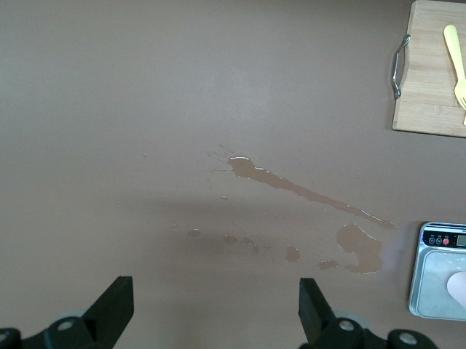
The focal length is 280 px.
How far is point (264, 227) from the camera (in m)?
0.581
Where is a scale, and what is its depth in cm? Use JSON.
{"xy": [436, 273], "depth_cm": 56.0}
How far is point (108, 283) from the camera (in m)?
0.594
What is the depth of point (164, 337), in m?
0.611
